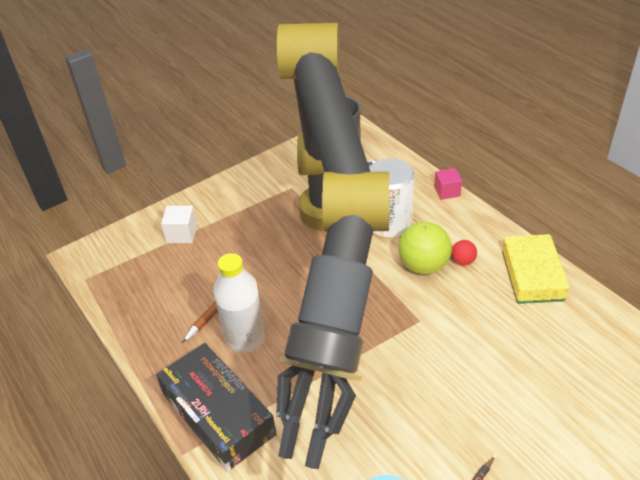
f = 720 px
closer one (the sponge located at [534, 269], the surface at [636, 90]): the sponge located at [534, 269]
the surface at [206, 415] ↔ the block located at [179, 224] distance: 0.36 meters
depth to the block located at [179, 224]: 1.14 meters
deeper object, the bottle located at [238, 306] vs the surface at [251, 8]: the surface at [251, 8]
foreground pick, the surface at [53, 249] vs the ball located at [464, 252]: the ball located at [464, 252]
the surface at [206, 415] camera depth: 0.88 meters
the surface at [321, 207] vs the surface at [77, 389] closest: the surface at [321, 207]
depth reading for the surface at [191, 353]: 0.95 meters
